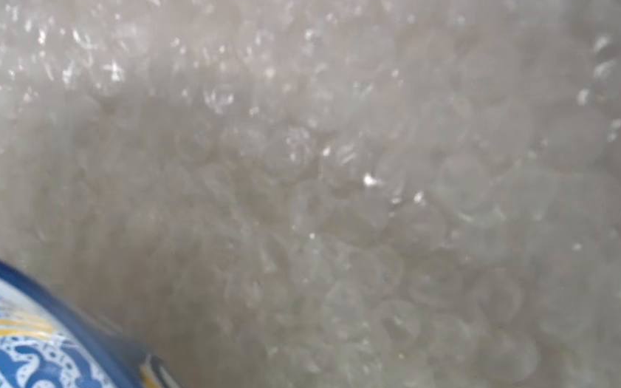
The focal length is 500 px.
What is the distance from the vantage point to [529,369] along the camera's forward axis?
101 millimetres

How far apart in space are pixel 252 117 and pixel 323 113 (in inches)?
0.62

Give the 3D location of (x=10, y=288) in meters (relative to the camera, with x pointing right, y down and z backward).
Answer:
(-0.050, 0.014, -0.075)

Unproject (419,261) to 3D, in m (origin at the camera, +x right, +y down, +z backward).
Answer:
(0.021, 0.013, -0.105)

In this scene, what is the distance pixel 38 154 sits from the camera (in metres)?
0.126

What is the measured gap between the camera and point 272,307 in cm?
11.3

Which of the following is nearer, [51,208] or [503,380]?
[503,380]

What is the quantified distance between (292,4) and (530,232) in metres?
0.063

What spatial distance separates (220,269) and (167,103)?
38 mm

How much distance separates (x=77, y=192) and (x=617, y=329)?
121mm

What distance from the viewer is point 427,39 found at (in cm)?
10.4

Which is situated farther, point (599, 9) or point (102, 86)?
point (102, 86)

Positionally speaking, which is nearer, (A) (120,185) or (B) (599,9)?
(B) (599,9)

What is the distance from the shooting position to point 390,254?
10.6 centimetres

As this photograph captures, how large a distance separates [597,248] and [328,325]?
5.1 centimetres

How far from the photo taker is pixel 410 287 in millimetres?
106

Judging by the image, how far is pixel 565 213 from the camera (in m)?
0.099

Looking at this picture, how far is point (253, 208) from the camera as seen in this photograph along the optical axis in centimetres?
11.3

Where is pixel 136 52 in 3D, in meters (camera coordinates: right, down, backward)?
(-0.042, -0.031, -0.118)

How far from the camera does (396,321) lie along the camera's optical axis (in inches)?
4.20
